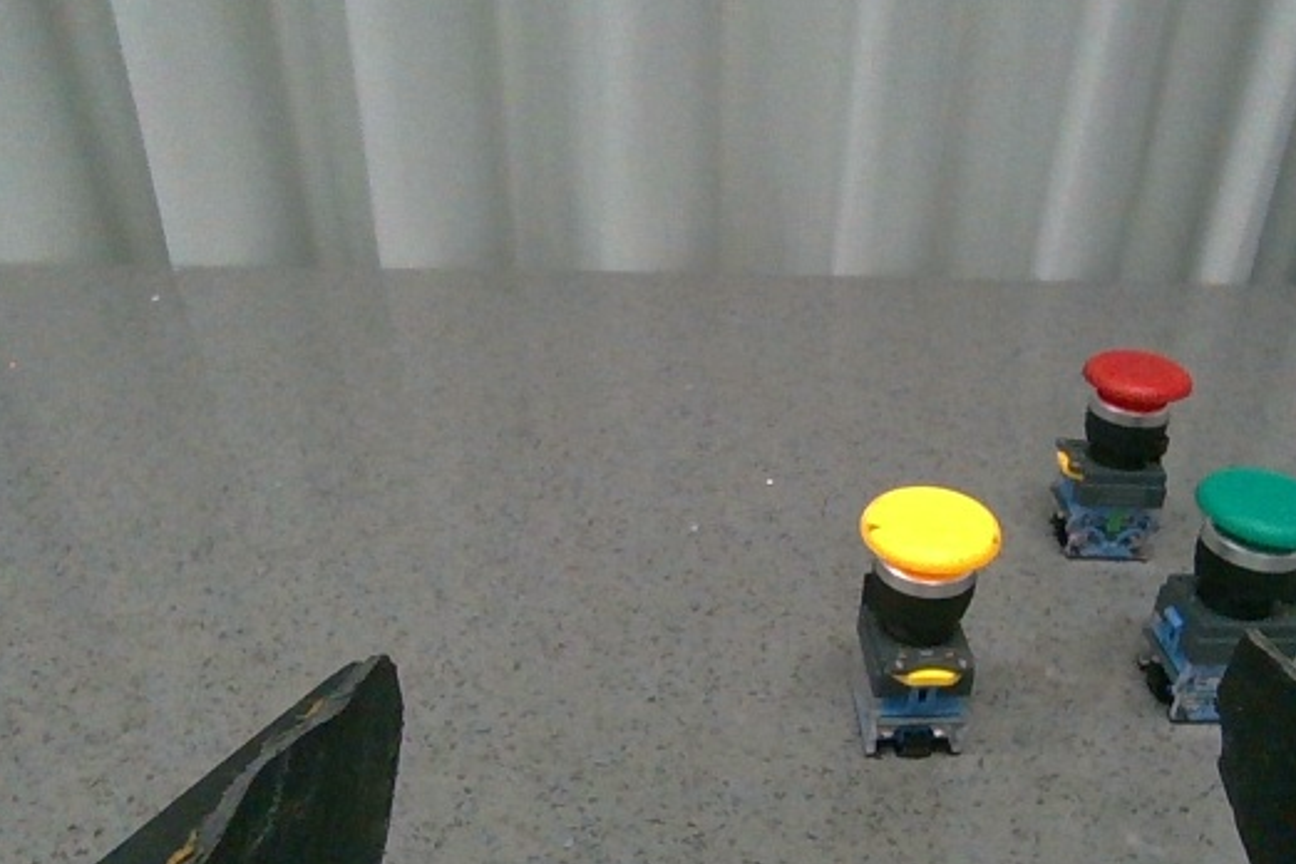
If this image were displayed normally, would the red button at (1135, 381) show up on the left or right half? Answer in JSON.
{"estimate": "right"}
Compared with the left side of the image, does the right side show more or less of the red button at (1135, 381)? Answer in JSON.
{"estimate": "more"}
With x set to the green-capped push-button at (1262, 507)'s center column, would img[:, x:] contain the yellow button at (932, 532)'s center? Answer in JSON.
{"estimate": "no"}
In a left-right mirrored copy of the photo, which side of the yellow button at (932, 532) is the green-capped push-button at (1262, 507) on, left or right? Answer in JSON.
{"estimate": "left"}
